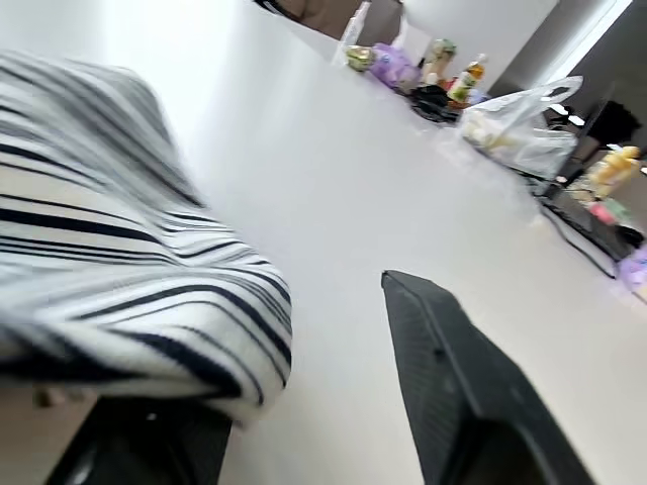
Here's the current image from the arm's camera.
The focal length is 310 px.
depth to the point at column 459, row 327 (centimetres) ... 6.4
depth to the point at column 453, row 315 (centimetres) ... 6.7
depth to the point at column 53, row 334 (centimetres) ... 6.8
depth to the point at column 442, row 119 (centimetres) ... 75.9
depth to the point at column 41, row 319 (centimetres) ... 7.3
